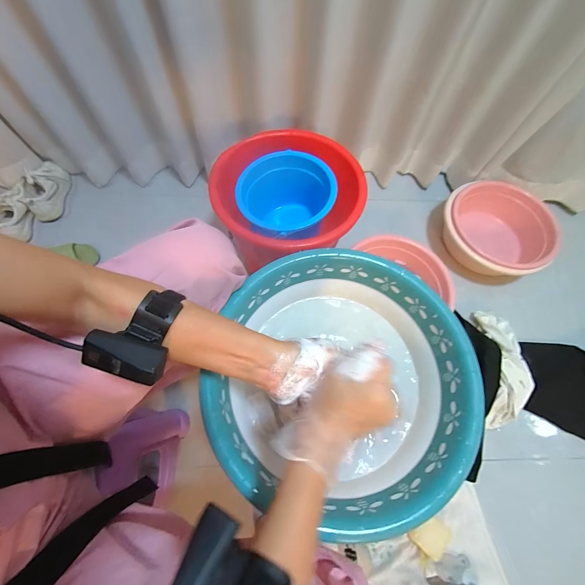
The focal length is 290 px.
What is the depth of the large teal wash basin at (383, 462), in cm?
43.1
